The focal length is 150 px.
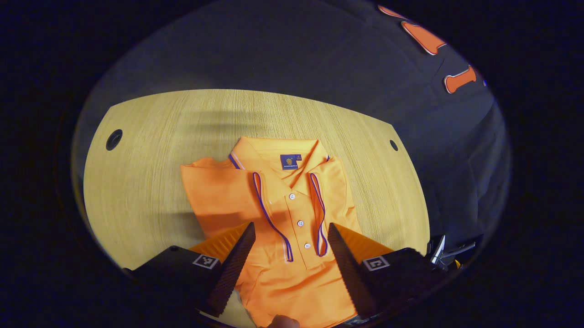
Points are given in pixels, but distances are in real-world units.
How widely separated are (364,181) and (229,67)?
0.426m

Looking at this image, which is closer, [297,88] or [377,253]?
[377,253]

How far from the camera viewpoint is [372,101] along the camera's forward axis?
1.239ft

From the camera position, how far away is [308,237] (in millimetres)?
205

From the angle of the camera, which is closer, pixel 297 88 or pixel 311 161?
pixel 311 161

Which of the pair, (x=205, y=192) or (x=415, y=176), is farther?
(x=415, y=176)

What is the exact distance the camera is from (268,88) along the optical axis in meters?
0.318

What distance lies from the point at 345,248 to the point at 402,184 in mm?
444

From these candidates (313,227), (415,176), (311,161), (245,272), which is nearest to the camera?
(245,272)

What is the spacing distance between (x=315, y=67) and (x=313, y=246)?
1.345ft

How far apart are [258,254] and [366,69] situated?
0.469m

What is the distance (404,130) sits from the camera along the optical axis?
57.6 centimetres

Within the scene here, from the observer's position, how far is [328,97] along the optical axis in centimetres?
37.8

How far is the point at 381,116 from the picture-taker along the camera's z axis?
1.606 ft

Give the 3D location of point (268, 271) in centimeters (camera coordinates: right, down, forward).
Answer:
(-3.3, 17.2, 15.7)

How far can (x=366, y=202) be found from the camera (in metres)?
0.286

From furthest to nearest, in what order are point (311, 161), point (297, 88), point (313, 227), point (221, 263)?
point (297, 88)
point (311, 161)
point (313, 227)
point (221, 263)

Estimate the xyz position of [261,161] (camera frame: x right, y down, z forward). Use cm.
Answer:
(-4.9, -0.9, 22.7)

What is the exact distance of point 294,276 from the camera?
0.165m

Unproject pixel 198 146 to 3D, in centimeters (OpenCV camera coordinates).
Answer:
(-16.0, -4.1, 21.0)

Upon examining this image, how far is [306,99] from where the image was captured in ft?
1.234

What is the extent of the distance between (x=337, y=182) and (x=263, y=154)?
14.1cm

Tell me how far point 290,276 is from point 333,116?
0.436 m
